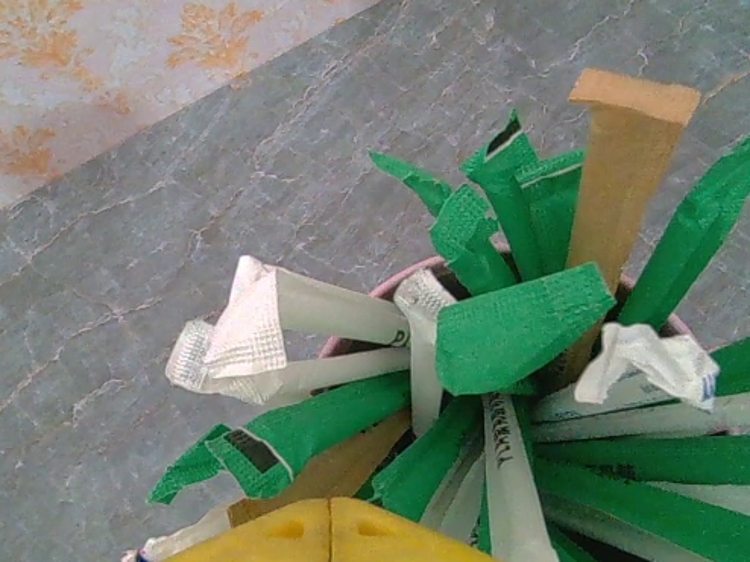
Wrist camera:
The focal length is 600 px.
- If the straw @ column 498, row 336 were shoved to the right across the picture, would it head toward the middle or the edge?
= the edge
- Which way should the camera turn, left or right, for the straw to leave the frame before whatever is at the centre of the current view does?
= left
